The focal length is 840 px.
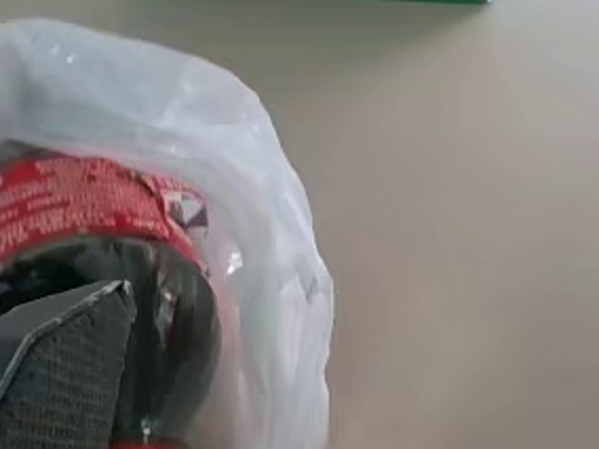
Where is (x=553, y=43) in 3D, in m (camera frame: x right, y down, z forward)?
(0.099, -0.071, 0.318)

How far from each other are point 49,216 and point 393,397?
0.098 meters

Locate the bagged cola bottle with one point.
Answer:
(60, 281)

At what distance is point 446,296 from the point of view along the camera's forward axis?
23.4 centimetres

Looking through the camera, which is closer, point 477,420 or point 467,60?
point 477,420

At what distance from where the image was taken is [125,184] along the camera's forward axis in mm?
174

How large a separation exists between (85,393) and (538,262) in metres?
0.174

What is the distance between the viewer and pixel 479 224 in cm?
25.1

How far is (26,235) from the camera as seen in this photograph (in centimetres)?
16.4

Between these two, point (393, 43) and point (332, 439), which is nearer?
point (332, 439)

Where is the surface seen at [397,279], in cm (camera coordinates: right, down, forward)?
(2.9, 1.6, 24.2)

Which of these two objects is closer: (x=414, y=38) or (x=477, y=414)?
(x=477, y=414)

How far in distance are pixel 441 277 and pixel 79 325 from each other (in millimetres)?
165

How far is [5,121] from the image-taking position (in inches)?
7.65

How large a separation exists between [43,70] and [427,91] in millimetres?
159

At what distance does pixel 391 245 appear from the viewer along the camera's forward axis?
253 millimetres

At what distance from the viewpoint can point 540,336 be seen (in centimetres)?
21.7

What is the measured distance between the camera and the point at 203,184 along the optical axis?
0.179 m
